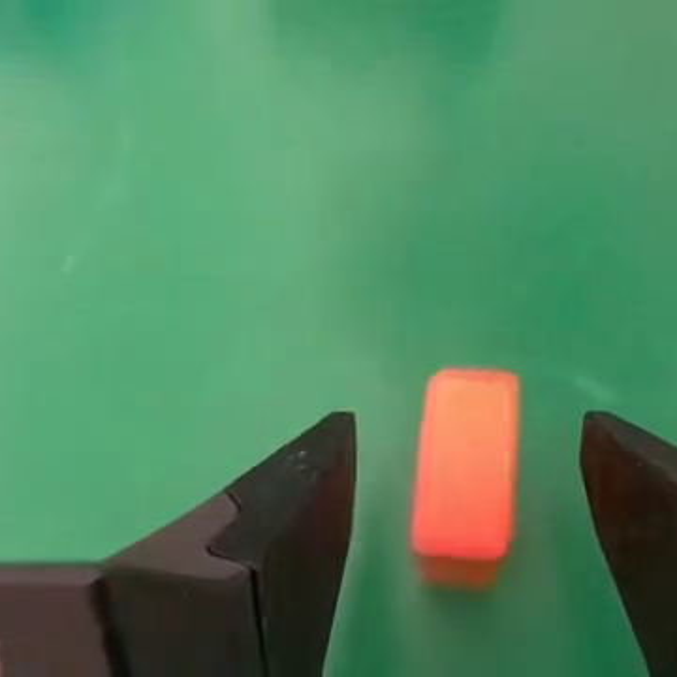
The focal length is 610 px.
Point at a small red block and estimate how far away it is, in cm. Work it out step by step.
Pixel: (467, 465)
Endpoints: (417, 473), (516, 481)
Size in pixels = √((516 - 417)² + (481 - 473)²) = 99 px
Actual size ≈ 1.7 cm
Distance from the camera = focal length × actual size / size in pixels = 610 × 1.7 / 99 = 10.5 cm
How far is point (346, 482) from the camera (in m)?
0.094
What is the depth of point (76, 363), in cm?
15.1
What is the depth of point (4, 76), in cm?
21.1
